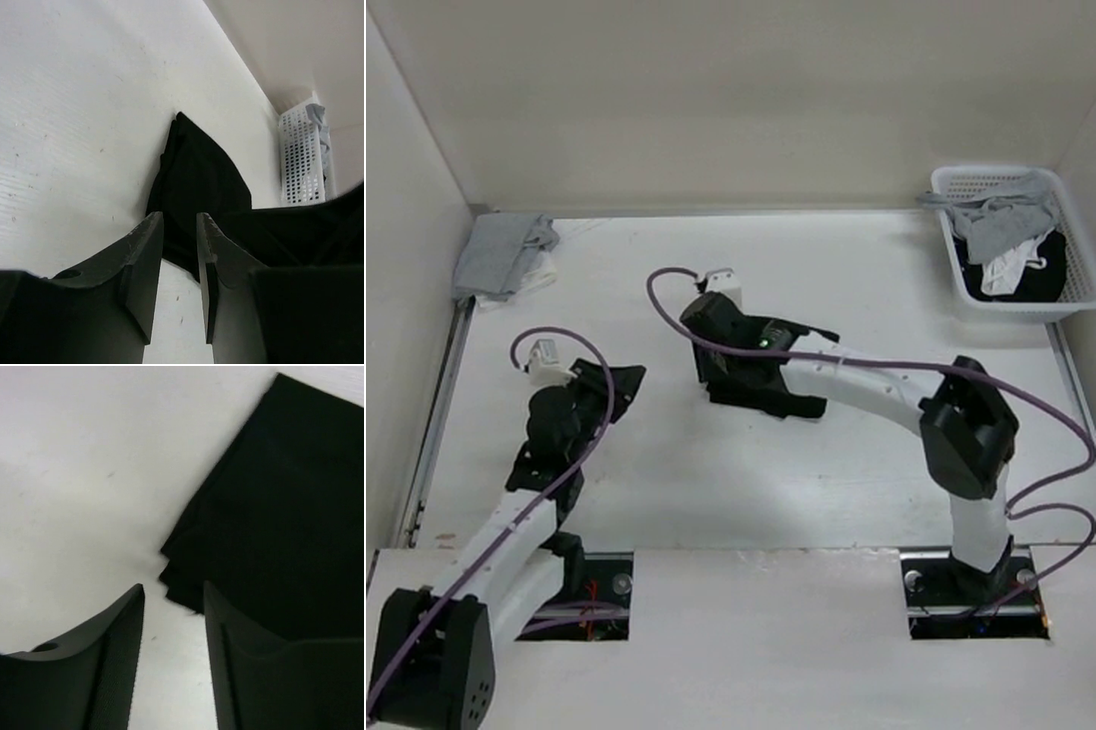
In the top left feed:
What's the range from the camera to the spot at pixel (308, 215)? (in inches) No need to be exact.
8 inches.
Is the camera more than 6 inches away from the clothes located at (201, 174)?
Yes.
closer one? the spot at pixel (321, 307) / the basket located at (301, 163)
The spot at pixel (321, 307).
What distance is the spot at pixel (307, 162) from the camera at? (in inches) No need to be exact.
28 inches.
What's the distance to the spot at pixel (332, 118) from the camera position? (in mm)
863 millimeters.
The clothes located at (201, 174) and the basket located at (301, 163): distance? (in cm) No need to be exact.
41 centimeters.
